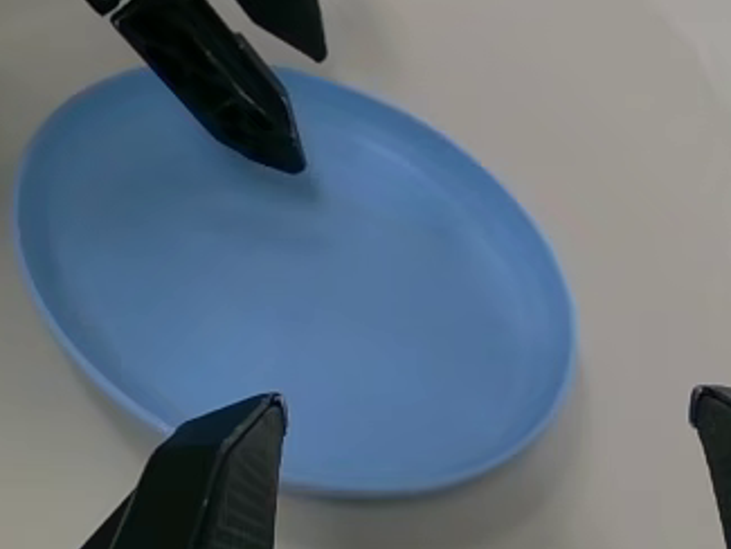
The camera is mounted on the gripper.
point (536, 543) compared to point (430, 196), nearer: point (536, 543)
